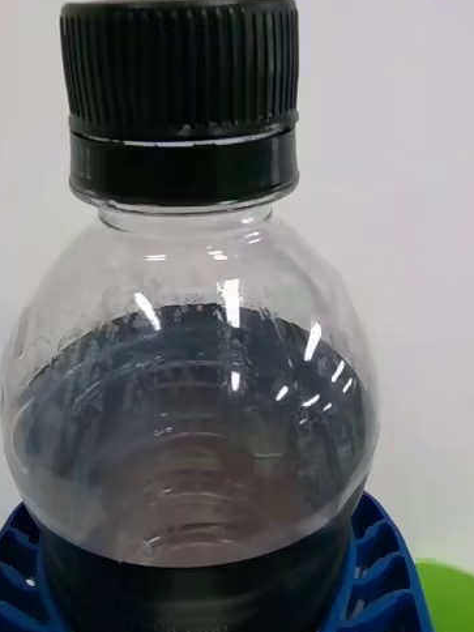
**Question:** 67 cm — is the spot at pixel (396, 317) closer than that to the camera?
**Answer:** yes

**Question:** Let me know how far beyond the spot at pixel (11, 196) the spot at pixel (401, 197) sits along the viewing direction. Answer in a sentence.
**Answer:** Taking the spot at pixel (11, 196) as the reference, the spot at pixel (401, 197) is farther away by 11.4 cm.

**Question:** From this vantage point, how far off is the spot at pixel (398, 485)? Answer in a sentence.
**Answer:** The range from the camera to the spot at pixel (398, 485) is 44.2 cm.

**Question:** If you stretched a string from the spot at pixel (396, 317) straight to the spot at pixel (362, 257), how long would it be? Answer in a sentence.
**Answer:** A string stretched from the spot at pixel (396, 317) to the spot at pixel (362, 257) would measure 5.9 cm.

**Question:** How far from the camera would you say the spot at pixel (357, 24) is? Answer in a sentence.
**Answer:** Measured from the camera, the spot at pixel (357, 24) is 34.7 cm away.

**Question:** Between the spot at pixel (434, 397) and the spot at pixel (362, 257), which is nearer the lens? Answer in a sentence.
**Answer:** Between the spot at pixel (362, 257) and the spot at pixel (434, 397), the lens is nearest to the spot at pixel (362, 257).

